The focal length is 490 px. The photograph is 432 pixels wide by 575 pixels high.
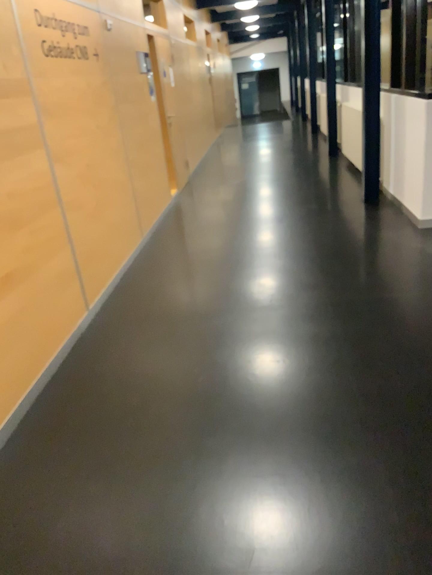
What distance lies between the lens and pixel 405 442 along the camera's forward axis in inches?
75.9

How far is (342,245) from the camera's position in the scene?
4113 mm

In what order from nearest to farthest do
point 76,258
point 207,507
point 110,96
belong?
1. point 207,507
2. point 76,258
3. point 110,96

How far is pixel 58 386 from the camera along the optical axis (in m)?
2.62

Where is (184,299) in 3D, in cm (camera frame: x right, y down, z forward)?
(-22, 13, 348)

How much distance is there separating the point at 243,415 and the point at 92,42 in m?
3.12

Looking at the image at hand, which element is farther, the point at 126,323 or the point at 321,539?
the point at 126,323

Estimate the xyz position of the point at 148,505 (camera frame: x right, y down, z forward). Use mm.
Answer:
(-246, 830, 1794)

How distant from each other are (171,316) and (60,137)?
1356 mm

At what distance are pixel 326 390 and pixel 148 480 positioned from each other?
3.02 feet

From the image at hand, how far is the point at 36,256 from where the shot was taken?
2.66 meters

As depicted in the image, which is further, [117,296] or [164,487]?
[117,296]

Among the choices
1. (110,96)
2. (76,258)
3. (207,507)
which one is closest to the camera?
(207,507)

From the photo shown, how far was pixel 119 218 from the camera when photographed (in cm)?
418

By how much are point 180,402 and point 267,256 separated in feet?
6.45

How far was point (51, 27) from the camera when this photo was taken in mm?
3076

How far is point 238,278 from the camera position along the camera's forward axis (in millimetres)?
3686

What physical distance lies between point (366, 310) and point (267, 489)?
5.00ft

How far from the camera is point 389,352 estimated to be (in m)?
2.54

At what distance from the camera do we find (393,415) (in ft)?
6.83

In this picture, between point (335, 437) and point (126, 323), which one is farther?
point (126, 323)

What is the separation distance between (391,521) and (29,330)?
6.19ft

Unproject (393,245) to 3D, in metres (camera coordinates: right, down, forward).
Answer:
(1.45, -0.30, 3.94)
